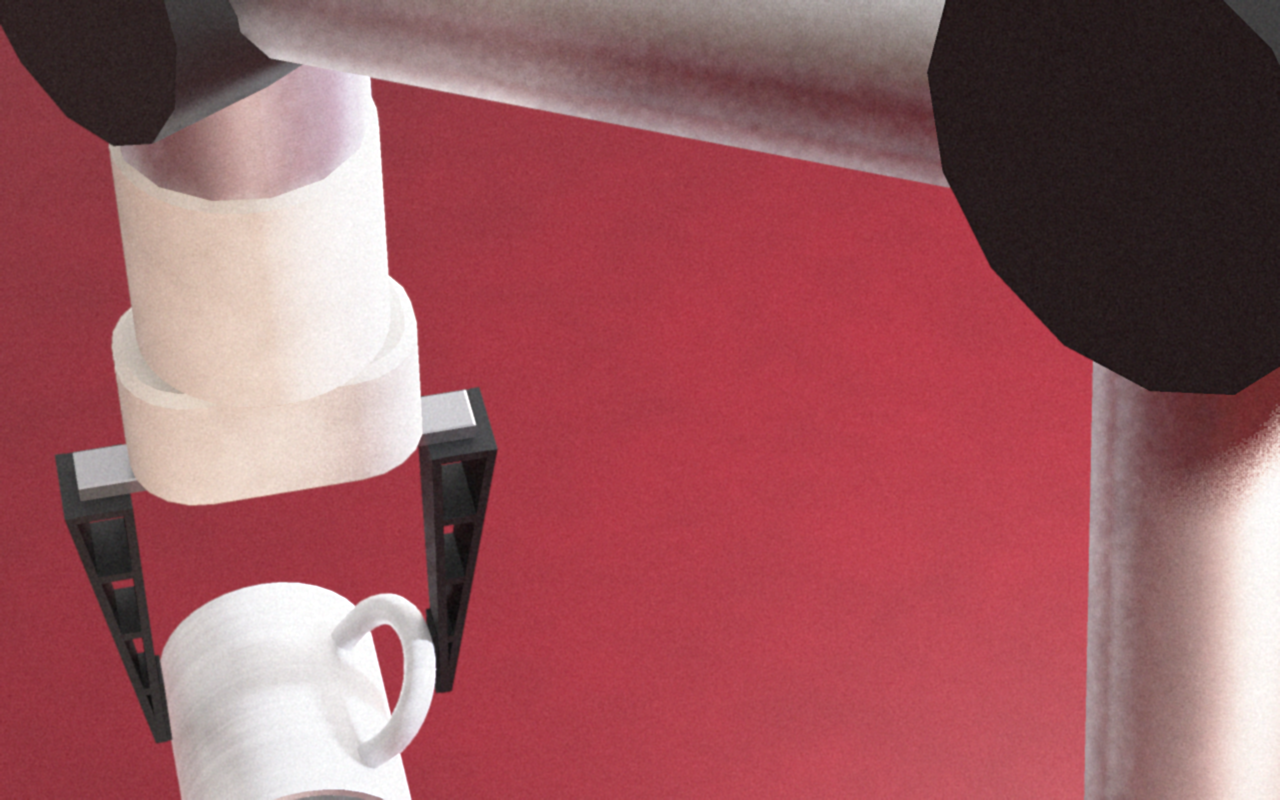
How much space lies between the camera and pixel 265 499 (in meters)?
1.681

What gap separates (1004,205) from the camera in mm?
587

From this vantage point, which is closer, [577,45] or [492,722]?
[577,45]

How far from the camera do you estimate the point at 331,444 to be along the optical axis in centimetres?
92.2

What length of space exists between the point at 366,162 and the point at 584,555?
0.788 metres

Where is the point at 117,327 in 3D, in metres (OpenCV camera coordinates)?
(-0.155, -0.022, 0.923)

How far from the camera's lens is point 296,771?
1.002 m

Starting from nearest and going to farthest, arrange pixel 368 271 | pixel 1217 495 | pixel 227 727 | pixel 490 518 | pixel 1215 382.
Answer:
pixel 1215 382 → pixel 1217 495 → pixel 368 271 → pixel 227 727 → pixel 490 518

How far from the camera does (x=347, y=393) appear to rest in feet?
2.983

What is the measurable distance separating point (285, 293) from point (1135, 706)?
30.8 centimetres

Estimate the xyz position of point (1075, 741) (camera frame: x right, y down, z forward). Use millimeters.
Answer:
(211, 166, 1508)

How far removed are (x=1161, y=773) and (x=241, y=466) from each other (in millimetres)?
354

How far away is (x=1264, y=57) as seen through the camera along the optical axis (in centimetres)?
52.2

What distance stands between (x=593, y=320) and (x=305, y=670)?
2.569 ft

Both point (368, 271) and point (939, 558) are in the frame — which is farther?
point (939, 558)

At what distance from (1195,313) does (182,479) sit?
1.410ft

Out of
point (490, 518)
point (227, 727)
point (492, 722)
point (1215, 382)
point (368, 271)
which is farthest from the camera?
point (490, 518)

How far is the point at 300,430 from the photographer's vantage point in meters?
0.915

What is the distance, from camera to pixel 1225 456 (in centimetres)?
60.0

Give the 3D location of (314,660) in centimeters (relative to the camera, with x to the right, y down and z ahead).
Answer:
(-10.9, 8.7, 104.0)

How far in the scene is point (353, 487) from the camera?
5.533 ft

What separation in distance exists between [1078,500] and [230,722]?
0.733 m

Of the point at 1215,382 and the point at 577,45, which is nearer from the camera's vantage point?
the point at 1215,382
